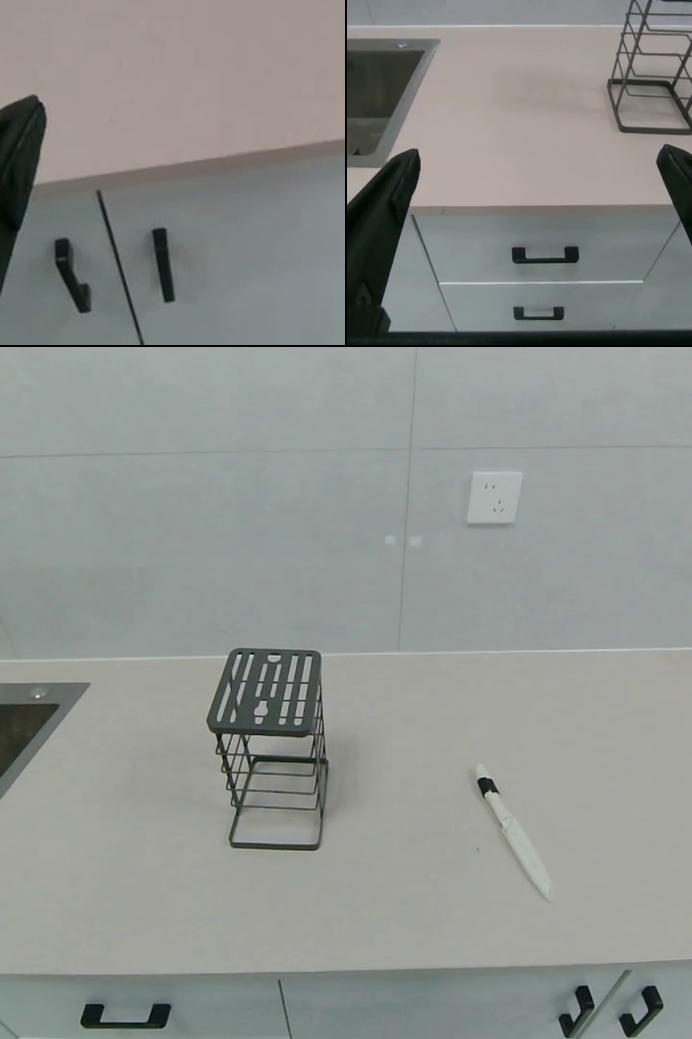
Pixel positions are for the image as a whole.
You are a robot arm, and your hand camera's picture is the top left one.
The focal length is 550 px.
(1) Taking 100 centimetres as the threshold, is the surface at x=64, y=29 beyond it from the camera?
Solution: no
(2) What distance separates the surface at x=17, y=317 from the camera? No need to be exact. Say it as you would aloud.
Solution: fifty-six centimetres
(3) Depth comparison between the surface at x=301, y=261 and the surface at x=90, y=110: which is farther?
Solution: the surface at x=301, y=261
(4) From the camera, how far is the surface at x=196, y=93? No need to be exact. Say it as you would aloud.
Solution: forty centimetres
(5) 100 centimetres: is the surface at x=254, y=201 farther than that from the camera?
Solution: no
